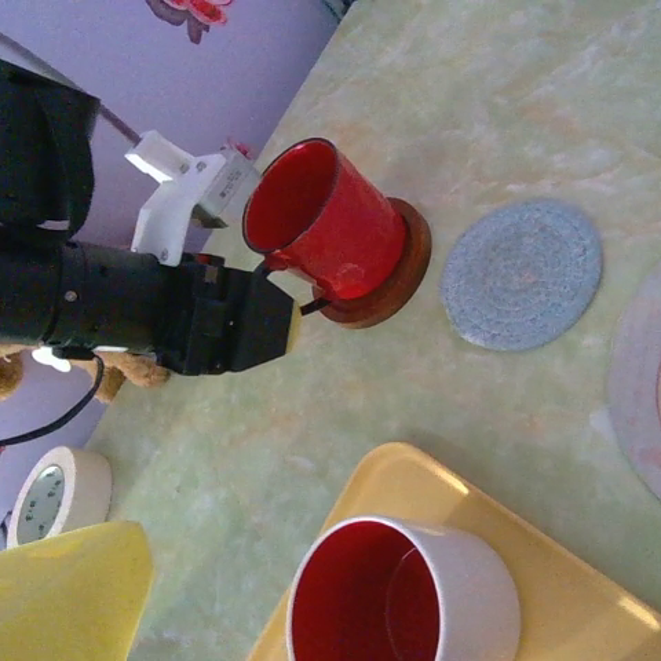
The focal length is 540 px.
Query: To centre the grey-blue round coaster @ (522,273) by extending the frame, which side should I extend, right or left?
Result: right
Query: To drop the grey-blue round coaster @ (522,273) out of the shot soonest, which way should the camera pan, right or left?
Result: left
